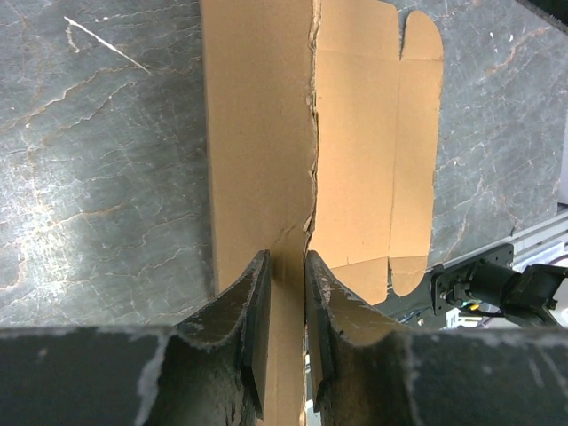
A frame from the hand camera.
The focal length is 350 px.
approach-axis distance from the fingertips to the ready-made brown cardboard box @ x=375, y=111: 27.5 cm
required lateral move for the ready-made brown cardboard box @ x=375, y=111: Right
